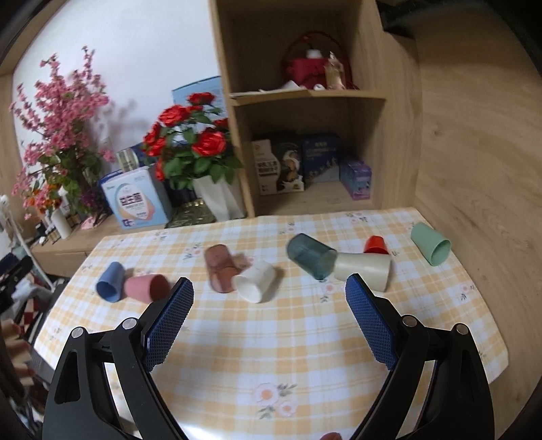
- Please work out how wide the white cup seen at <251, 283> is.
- 57 mm
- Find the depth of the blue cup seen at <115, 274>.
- 430 mm
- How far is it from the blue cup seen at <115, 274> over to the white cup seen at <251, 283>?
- 373 mm
